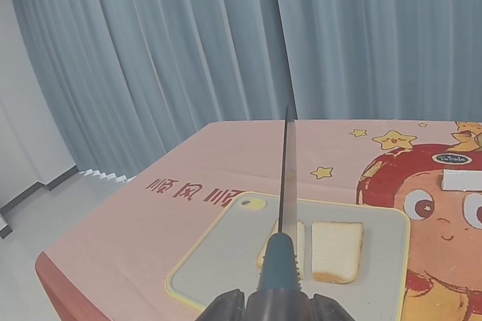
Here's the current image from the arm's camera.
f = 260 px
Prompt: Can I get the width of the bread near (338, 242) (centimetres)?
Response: about 5.4 centimetres

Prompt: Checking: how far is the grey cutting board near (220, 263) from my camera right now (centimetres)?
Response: about 29.8 centimetres

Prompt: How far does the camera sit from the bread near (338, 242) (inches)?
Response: about 11.1 inches

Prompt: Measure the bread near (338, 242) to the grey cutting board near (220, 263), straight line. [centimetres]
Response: about 14.0 centimetres

